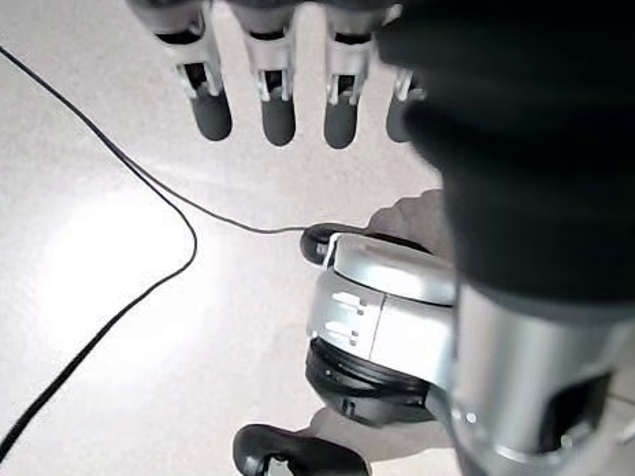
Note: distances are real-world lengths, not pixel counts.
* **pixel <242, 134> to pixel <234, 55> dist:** 110 millimeters
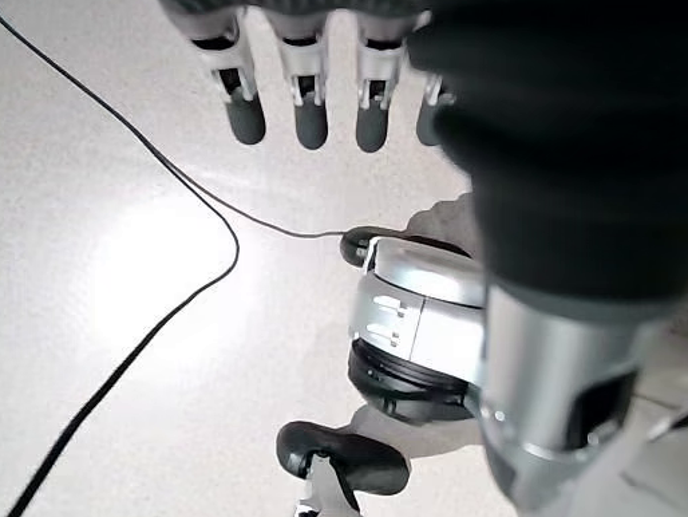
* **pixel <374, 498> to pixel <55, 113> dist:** 724 millimeters
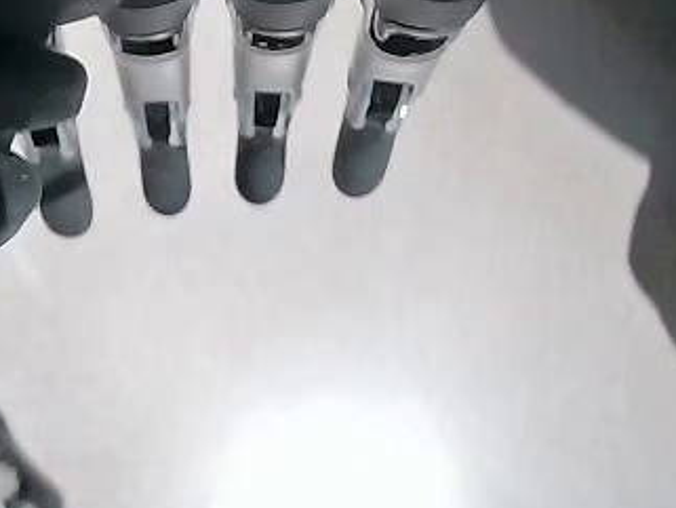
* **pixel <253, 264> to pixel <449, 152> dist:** 247 millimeters
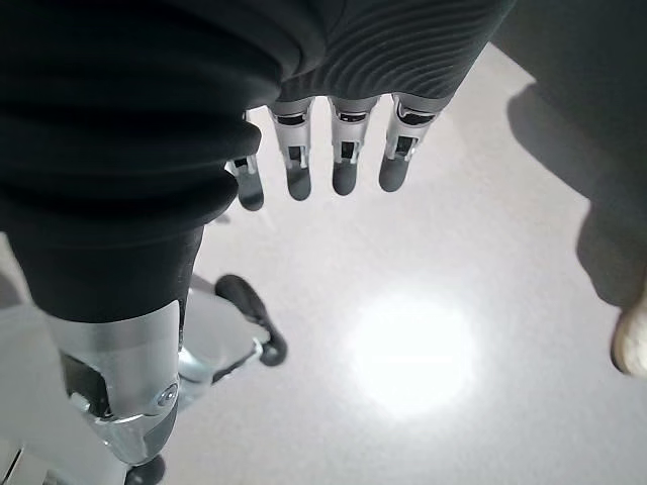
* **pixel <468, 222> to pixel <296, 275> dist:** 379 millimeters
